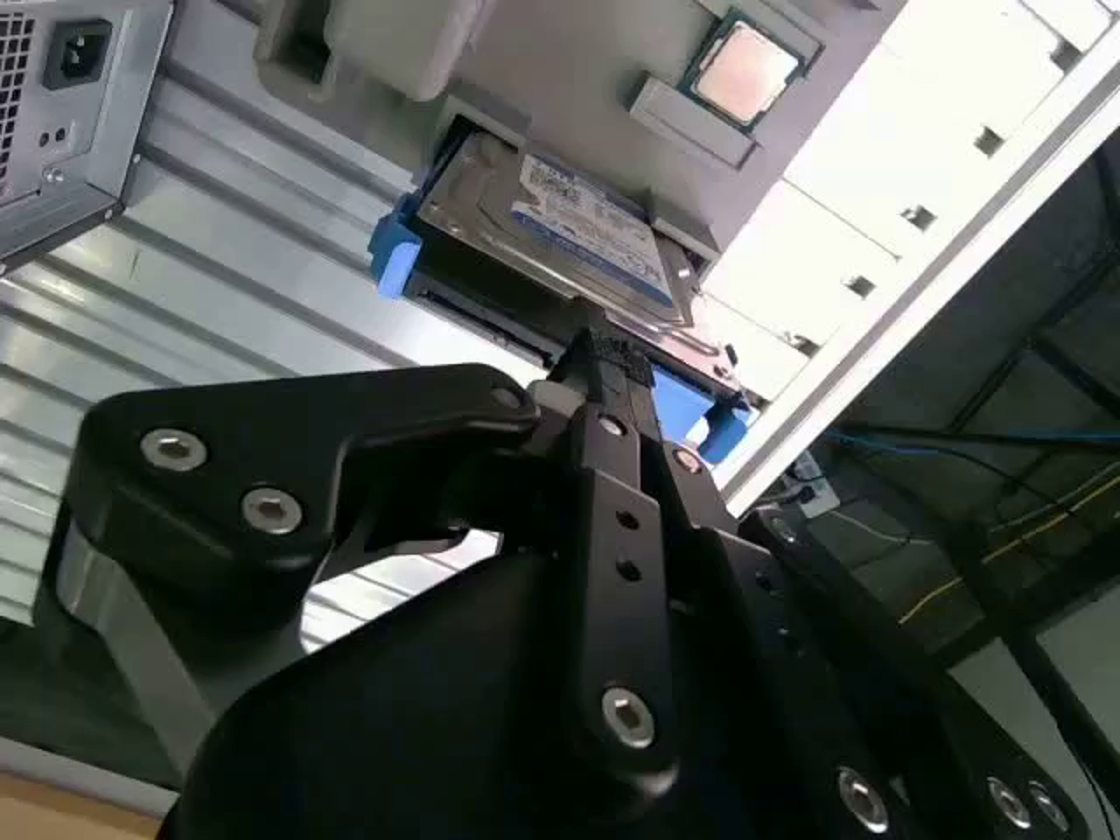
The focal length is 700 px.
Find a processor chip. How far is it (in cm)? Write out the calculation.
Pixel: (744, 70)
Opposite edges: (707, 49), (775, 98)
Size in pixels = sqrt((775 - 707)**2 + (98 - 49)**2) = 84 px
True size ~ 3.4 cm
Depth = focal length * true size / size in pixels = 700 * 3.4 / 84 = 28.3 cm
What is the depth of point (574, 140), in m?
0.299
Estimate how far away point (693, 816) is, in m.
0.065
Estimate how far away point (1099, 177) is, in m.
1.070
